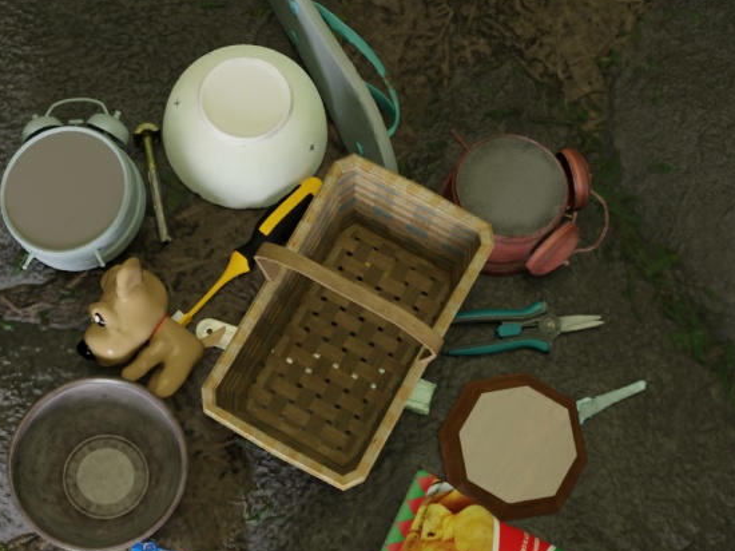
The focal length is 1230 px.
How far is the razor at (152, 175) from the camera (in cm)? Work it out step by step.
Edges: (147, 123), (161, 242)
Physical span across the line of sight ~ 10.8 cm
Apparent span = sqrt((161 - 147)**2 + (242 - 123)**2) = 120 px
Distance from the camera = focal length * physical span / apparent span = 1230 * 10.8 / 120 = 110.7 cm
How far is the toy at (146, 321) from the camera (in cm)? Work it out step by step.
Edges: (102, 275), (196, 364)
Physical span across the line of sight ~ 10.9 cm
Apparent span = sqrt((196 - 102)**2 + (364 - 275)**2) = 129 px
Distance from the camera = focal length * physical span / apparent span = 1230 * 10.9 / 129 = 103.9 cm
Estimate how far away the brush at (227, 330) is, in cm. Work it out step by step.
Edges: (200, 324), (432, 400)
Physical span across the line of sight ~ 21.4 cm
Apparent span = sqrt((432 - 200)**2 + (400 - 324)**2) = 244 px
Distance from the camera = focal length * physical span / apparent span = 1230 * 21.4 / 244 = 107.9 cm
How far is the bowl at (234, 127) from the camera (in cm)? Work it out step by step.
Edges: (161, 128), (328, 128)
Physical span across the line of sight ~ 15.0 cm
Apparent span = 328 - 161 = 167 px
Distance from the camera = focal length * physical span / apparent span = 1230 * 15.0 / 167 = 110.5 cm
